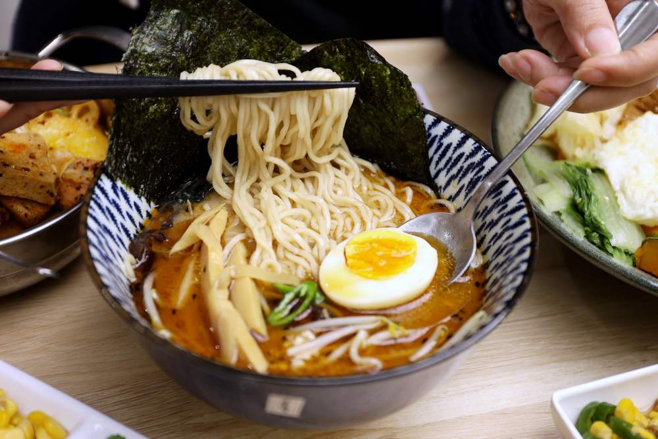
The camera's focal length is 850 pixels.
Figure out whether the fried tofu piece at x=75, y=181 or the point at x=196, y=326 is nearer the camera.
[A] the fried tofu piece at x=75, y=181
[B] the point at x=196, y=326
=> B
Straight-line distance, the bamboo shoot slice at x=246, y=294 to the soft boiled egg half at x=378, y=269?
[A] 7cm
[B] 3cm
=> A
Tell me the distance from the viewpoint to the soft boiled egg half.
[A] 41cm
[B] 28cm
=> A
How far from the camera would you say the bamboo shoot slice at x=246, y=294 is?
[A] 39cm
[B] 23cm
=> A
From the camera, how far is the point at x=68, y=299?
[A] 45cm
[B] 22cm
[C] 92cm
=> A
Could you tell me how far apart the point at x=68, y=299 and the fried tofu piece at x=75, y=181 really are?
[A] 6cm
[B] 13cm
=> A
